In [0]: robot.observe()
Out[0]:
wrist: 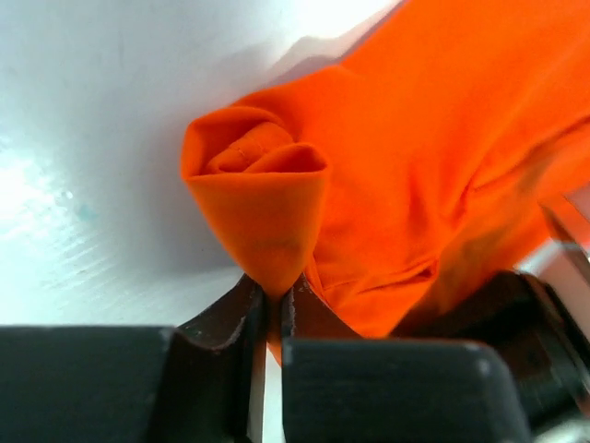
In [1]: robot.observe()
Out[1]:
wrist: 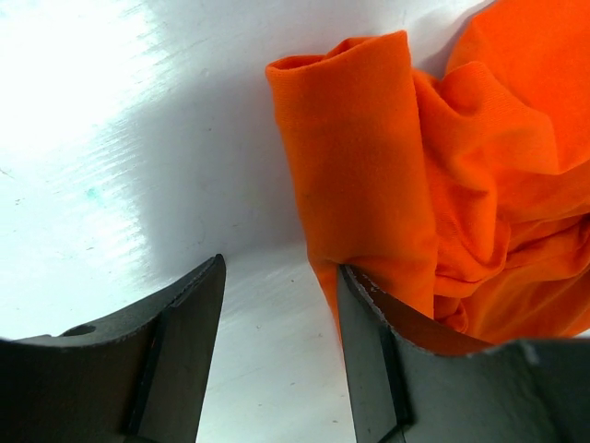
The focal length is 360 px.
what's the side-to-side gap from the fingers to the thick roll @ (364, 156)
2.9 centimetres right
